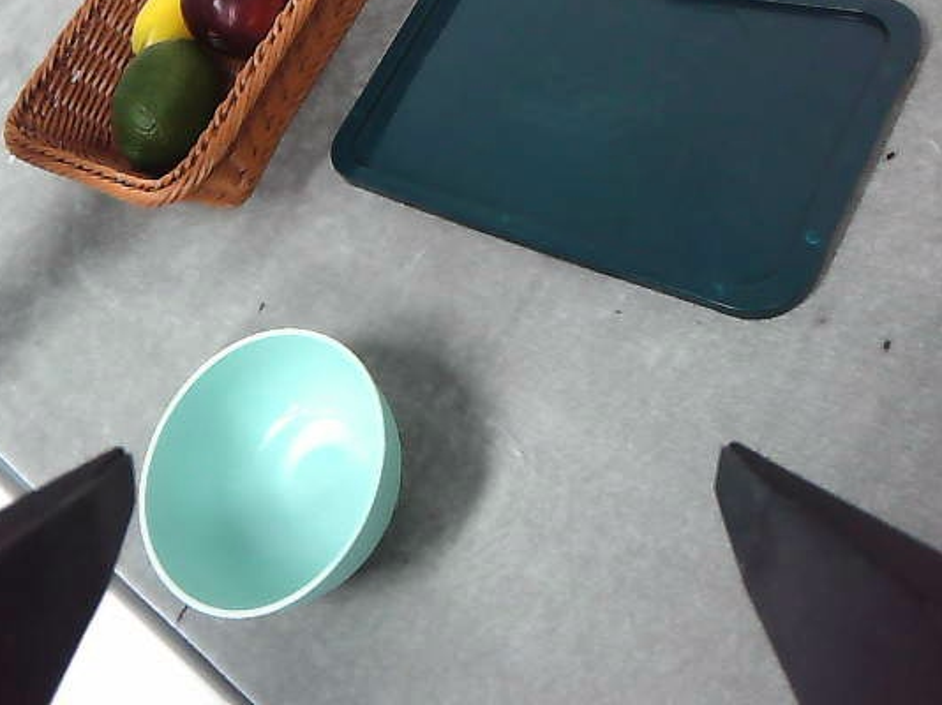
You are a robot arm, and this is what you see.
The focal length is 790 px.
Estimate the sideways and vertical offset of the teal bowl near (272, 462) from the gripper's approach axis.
Move 0.074 meters left and 0.150 meters down.
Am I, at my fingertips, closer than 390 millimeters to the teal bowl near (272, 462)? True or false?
true
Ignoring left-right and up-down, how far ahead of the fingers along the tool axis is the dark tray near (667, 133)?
0.275 meters forward.
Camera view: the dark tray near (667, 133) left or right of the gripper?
Confirmed: right.
